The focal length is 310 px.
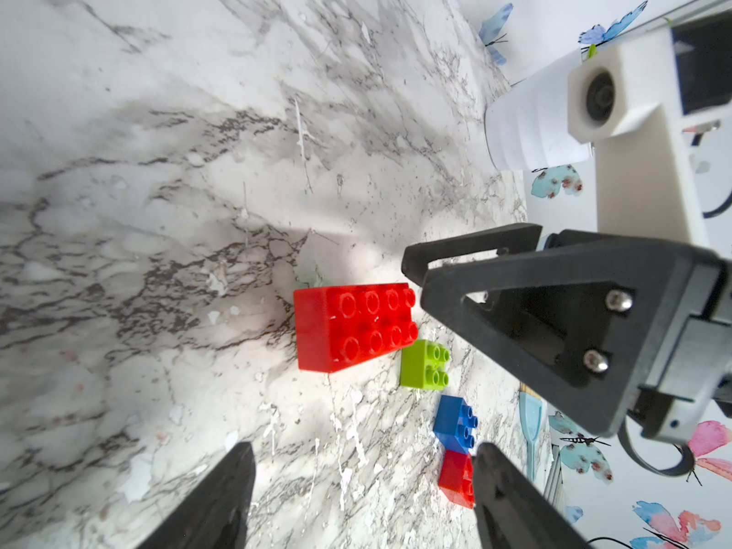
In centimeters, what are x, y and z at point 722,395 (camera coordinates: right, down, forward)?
(12.2, 3.9, 10.6)

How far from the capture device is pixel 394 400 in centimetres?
21.6

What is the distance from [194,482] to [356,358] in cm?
7.4

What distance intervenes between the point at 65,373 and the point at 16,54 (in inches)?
3.47

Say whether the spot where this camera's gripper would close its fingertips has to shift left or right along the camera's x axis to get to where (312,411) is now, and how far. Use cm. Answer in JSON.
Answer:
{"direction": "left", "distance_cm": 2.7}

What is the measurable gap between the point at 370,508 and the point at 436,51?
0.39 meters

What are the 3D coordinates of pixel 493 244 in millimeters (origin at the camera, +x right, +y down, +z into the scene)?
(66, -14, 162)

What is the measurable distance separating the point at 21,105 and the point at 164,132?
0.04 m

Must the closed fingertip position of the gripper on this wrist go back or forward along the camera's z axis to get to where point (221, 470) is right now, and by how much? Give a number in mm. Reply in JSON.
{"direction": "back", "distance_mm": 17}

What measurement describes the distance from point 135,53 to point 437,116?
0.27 m

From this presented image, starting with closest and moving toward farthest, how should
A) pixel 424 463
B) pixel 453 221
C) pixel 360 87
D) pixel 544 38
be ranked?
pixel 360 87
pixel 424 463
pixel 453 221
pixel 544 38

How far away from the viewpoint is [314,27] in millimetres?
188

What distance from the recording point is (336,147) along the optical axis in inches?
7.60

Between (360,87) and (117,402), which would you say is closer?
(117,402)

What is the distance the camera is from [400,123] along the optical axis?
0.846 feet

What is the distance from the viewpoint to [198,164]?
127 millimetres

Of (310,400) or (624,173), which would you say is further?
(310,400)

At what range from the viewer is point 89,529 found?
0.09m

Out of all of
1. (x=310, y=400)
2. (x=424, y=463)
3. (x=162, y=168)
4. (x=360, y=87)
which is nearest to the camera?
(x=162, y=168)

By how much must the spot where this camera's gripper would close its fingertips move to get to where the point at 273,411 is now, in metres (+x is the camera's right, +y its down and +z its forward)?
(-0.042, 0.007, 0.047)

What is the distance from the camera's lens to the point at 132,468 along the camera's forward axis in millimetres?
100

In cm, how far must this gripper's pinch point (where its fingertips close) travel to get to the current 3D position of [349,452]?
9.5

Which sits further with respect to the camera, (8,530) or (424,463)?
(424,463)

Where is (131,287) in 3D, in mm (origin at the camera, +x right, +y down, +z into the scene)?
(-80, 4, 105)

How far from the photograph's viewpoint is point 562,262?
4.37 inches

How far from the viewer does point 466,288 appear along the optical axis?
12.3 cm

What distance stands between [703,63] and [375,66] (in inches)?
7.34
